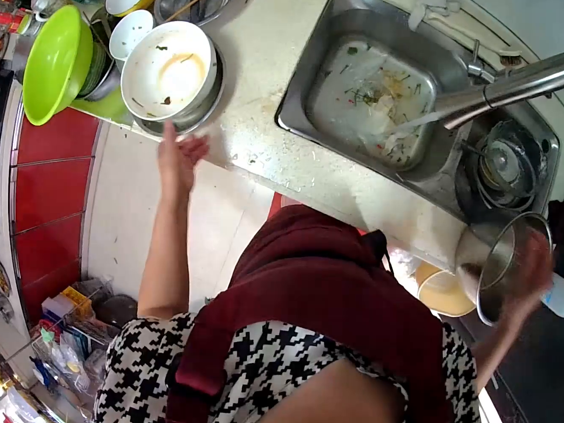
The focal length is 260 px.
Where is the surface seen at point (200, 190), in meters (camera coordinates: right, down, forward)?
(-0.431, -0.110, 1.329)

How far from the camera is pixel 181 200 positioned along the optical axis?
377 mm

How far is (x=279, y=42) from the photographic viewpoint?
0.430 m

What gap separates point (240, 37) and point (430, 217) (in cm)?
52.7

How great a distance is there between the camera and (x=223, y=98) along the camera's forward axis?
0.465m

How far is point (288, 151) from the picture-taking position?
477mm

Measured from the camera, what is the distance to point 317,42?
0.464 m

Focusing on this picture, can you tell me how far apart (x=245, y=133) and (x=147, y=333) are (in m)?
0.392

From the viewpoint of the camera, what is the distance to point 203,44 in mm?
431

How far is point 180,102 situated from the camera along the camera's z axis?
1.534ft

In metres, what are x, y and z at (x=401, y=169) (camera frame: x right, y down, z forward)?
(0.302, -0.106, 0.602)

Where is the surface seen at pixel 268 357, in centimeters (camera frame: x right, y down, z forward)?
(-0.9, 10.5, 16.7)

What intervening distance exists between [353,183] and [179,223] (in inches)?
12.45

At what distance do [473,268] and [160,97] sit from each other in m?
0.716

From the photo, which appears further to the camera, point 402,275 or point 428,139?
point 402,275

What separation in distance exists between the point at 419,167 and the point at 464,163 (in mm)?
130

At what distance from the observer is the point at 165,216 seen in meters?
0.352

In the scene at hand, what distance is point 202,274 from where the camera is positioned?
157.9cm

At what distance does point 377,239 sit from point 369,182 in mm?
131
